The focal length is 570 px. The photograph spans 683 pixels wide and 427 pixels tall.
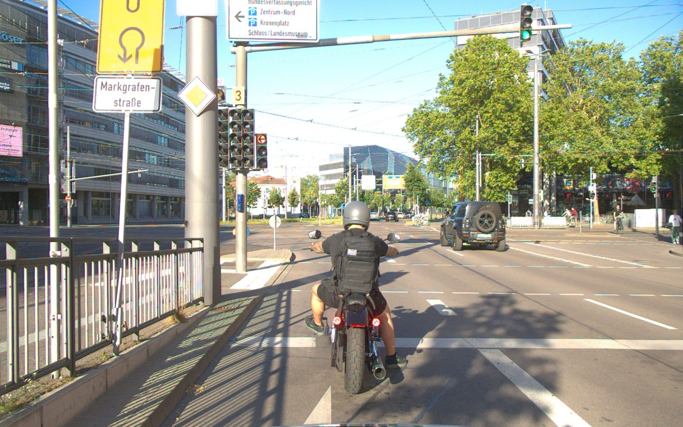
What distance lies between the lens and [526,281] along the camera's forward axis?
1293cm

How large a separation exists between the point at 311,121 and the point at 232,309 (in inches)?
772

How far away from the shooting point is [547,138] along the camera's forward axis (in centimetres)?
6744

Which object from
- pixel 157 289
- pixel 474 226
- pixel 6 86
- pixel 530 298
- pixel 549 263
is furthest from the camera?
pixel 6 86

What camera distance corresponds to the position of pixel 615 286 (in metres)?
12.4

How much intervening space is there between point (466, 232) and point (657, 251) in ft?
27.2

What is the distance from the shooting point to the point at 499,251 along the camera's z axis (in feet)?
74.1

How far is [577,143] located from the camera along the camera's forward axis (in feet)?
197

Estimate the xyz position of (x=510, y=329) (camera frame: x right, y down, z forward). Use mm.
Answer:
(2181, 1515, 7667)

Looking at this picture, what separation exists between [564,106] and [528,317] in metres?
61.4

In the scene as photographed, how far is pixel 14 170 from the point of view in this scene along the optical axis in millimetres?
66579

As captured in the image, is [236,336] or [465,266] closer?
[236,336]

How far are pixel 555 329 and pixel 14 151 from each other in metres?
71.0

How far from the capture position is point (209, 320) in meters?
7.42

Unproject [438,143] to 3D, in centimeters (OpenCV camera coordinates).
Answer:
(999, -694, 6250)

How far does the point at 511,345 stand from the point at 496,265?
1053 cm

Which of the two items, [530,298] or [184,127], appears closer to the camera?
[184,127]

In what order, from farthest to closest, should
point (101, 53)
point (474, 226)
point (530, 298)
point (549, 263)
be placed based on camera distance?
point (474, 226) > point (549, 263) > point (530, 298) > point (101, 53)

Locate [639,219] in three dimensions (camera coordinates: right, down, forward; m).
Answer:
(24.33, 0.76, 47.85)

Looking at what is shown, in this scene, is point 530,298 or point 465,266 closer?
point 530,298

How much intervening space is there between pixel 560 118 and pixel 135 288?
193 feet

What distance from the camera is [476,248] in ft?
77.7

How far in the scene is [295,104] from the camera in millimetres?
25396
